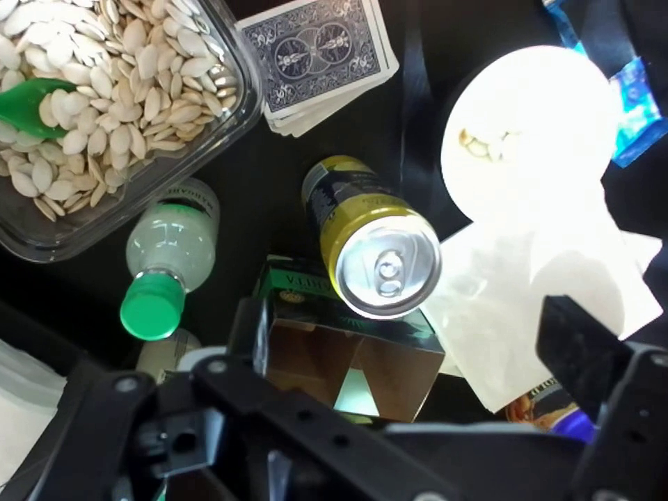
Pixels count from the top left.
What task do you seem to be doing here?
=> Possibly scooping seeds onto the plate, or packing drinks into the carrier; it's unclear which.
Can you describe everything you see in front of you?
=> A clear plastic tub of pale seeds with a green scoop is at the top left, next to a stack of playing cards with patterned backs. Below them are a small bottle with a green cap, a gold and dark can, and an open dark green cardboard carrier. On the right are a white plate with a few seeds on it, some white napkins or paper, and a shiny blue wrapper, while black gripper parts fill the bottom edge.
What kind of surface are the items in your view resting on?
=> They are resting on a dark, black surface.
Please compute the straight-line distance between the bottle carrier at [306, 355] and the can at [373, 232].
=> Close to 4.2 inches.
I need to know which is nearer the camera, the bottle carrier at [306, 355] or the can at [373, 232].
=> The can, by the look of it.
